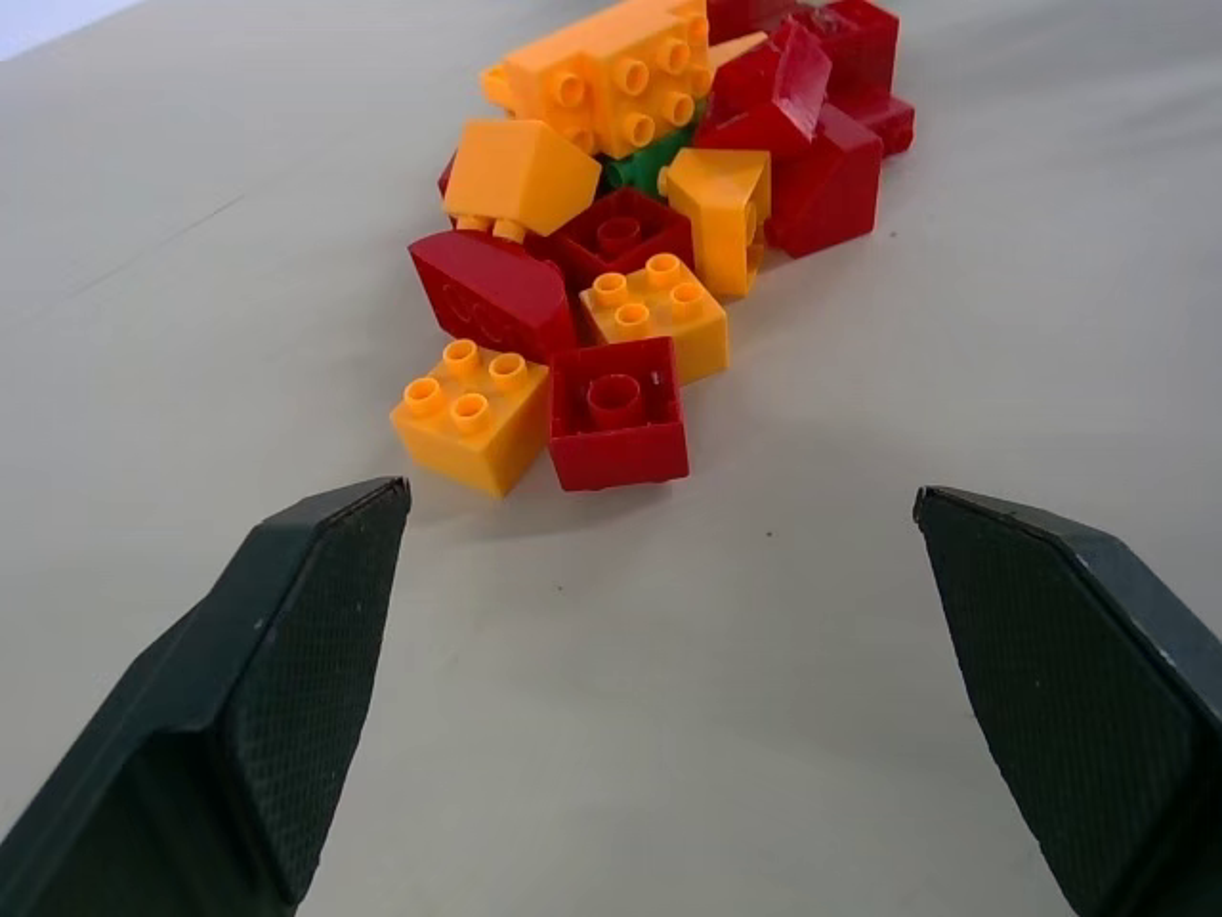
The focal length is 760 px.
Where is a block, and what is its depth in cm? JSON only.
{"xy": [468, 421], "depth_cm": 16.9}
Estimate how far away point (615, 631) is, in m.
0.15
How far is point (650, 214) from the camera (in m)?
0.21
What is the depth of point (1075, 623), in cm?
6.9
